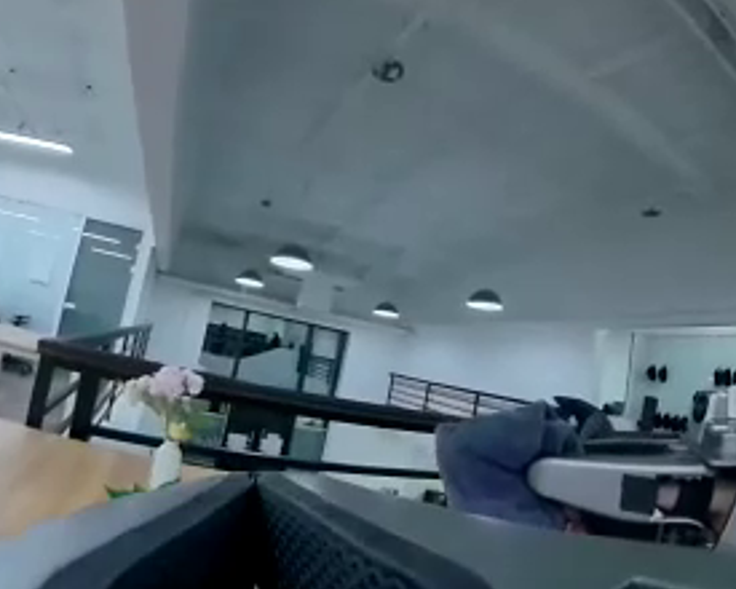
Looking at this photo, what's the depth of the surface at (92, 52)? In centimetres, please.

271.9

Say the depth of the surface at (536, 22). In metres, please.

2.465

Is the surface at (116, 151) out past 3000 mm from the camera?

Yes.

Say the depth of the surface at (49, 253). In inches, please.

154.1

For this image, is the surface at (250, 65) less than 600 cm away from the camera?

Yes.

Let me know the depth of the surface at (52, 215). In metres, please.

3.970

